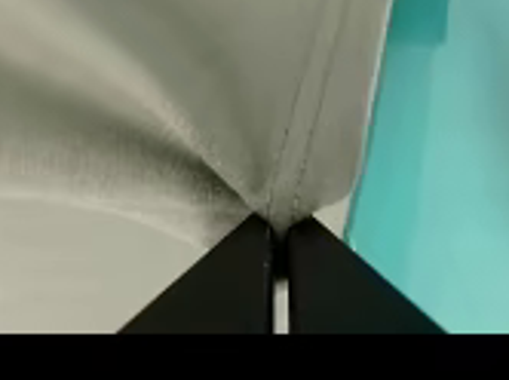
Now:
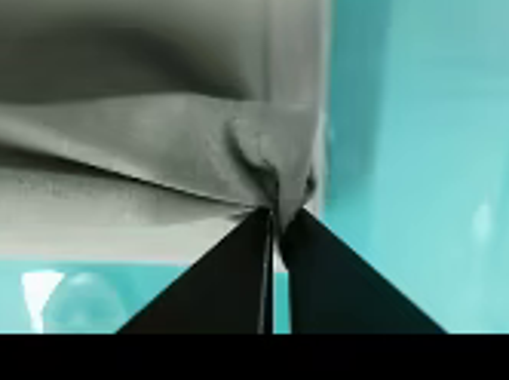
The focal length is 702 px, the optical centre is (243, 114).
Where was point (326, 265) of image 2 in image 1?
on the gripper
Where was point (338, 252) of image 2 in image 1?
on the gripper
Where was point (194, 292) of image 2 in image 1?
on the gripper
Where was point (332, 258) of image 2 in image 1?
on the gripper
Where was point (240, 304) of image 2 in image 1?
on the gripper
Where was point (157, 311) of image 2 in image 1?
on the gripper
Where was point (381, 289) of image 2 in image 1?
on the gripper
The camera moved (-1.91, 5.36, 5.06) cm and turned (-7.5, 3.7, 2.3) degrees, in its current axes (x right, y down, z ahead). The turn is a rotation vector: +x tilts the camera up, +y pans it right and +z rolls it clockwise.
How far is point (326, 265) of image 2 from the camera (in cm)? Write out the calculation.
Same point in image 1: it moves with the camera, so can't triangulate
Estimated depth ≈ 13.0 cm
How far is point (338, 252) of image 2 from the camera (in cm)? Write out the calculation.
Same point in image 1: it moves with the camera, so can't triangulate
Estimated depth ≈ 13.7 cm
